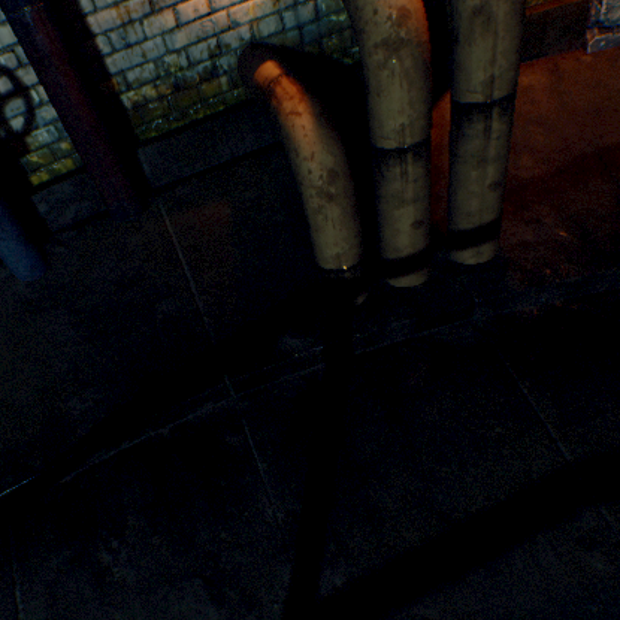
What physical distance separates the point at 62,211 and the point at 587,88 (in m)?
2.87

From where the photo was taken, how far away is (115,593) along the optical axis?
1.53 meters

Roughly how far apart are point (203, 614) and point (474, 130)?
195 centimetres

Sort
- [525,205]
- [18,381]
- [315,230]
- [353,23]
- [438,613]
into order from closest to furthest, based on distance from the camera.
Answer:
[438,613] < [353,23] < [315,230] < [18,381] < [525,205]

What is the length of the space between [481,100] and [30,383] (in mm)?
2282

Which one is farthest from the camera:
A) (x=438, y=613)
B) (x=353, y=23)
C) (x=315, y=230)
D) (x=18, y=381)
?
(x=18, y=381)

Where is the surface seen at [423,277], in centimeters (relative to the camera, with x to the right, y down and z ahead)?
(49, -13, 228)

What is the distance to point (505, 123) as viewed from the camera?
6.34ft

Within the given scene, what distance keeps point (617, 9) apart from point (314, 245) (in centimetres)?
198

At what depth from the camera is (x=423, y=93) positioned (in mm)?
1769

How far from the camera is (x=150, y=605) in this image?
4.87 feet

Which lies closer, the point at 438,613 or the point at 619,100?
the point at 438,613

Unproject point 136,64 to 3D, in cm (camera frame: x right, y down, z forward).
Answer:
(-92, -127, 253)

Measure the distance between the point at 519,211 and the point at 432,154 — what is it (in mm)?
568

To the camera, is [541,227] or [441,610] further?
[541,227]

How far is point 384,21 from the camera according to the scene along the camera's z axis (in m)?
1.65

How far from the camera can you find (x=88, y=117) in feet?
7.45

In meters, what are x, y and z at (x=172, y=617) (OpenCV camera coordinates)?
(-0.46, 1.03, 1.45)

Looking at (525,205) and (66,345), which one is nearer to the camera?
(66,345)

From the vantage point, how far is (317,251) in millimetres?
2092

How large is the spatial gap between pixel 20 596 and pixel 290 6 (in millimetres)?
2980

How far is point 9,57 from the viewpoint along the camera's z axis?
7.47ft

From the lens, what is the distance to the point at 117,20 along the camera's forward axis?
7.87 feet
